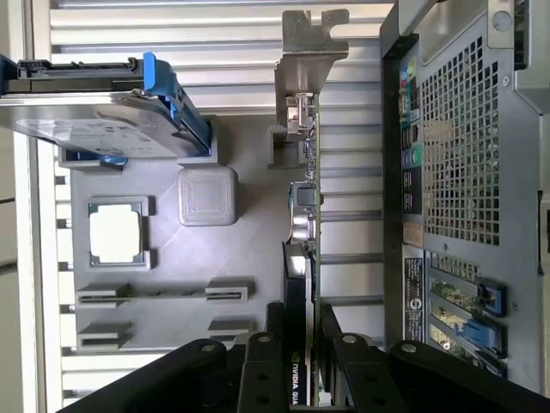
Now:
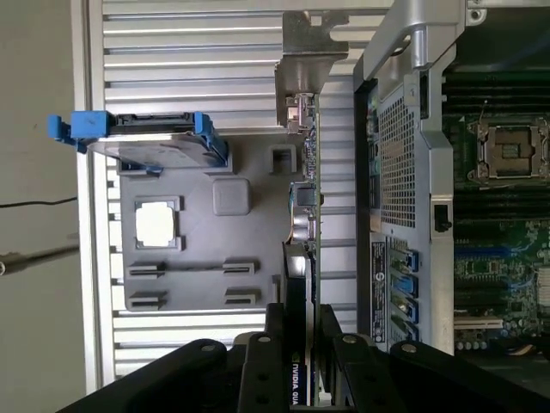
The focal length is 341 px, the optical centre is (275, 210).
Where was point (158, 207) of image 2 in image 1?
[120, 211]
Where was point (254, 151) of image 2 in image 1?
[249, 137]
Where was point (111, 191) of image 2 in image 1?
[59, 189]
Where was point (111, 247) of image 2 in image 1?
[60, 263]
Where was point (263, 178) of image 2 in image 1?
[260, 172]
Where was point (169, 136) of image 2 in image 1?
[107, 98]
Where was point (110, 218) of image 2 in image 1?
[59, 225]
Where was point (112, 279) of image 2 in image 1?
[61, 305]
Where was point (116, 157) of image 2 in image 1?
[51, 141]
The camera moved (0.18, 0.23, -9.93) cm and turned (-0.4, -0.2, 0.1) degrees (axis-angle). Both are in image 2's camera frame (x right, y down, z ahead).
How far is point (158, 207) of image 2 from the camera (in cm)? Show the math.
In image 1: (120, 211)
Lens distortion: small
Without the rotation = (120, 211) rotated by (0.4, 0.2, -0.1) degrees = (121, 209)
Shift in x = 121 - 158 = -37 px
Pixels from centre = 121 - 275 = -154 px
Depth = (focal length × move right - pixels from centre × move ahead) / shift = (341 × 0.18 - (-154) × (-9.93)) / (-37) = (61.38 - 1529.22) / (-37) = -1467.84 / (-37) = 39.7 cm
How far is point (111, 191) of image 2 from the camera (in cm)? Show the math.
In image 1: (59, 189)
Lens distortion: small
Without the rotation = (59, 189) rotated by (0.4, 0.2, -0.1) degrees = (61, 187)
Shift in x = 61 - 111 = -50 px
Pixels from centre = 61 - 275 = -214 px
Depth = (focal length × move right - pixels from centre × move ahead) / shift = (341 × 0.18 - (-214) × (-9.93)) / (-50) = (61.38 - 2125.02) / (-50) = -2063.64 / (-50) = 41.3 cm
